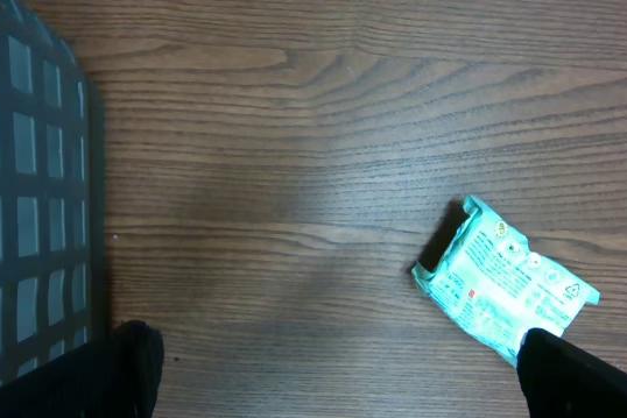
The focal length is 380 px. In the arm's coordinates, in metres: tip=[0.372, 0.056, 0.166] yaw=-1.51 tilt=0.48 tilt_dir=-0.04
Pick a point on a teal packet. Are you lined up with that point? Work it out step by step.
Teal packet: at (500, 287)
Spot straight below the gripper: (323, 264)
Offset right in the image ≈ 0.117 m
Offset up in the image ≈ -0.012 m
Image right, in the arm's axes = (cos(yaw), sin(yaw)) = (cos(-1.51), sin(-1.51)) = (0.061, -0.998)
Image up, in the arm's axes = (-sin(yaw), cos(yaw)) = (0.998, 0.061)
Move = offset right · image right + offset up · image up = 0.117 · (0.061, -0.998) + (-0.012) · (0.998, 0.061) = (-0.005, -0.117) m
Target = tip + move = (0.372, 0.056) + (-0.005, -0.117) = (0.367, -0.061) m
Length of the move = √((-0.005)² + (-0.117)²) = 0.117 m
Lined up (within 0.02 m)? 0.117 ≥ 0.02, so no
